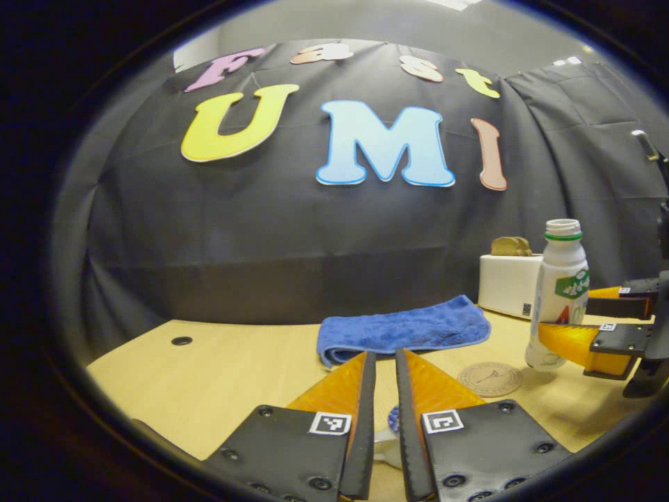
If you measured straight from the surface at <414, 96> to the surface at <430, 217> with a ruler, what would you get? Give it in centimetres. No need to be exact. about 50 cm
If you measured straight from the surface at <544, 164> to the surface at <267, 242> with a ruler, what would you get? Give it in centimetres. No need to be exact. about 103 cm
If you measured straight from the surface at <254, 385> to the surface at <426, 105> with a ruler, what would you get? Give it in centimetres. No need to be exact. about 94 cm
